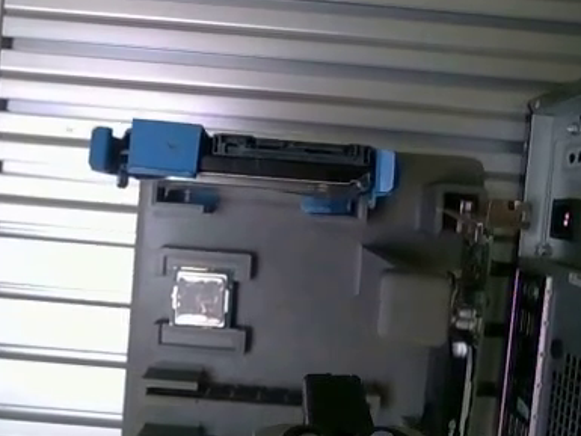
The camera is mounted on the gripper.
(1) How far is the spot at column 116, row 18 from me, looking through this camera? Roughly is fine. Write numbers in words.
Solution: Thirty-eight centimetres
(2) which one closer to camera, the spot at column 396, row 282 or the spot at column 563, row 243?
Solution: The spot at column 396, row 282
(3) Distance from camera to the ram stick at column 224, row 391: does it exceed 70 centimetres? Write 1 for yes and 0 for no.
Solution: 0
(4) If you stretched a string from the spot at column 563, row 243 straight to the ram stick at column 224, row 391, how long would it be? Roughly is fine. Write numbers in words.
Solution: Twenty-two centimetres
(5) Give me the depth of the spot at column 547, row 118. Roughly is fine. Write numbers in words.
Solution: Thirty-seven centimetres
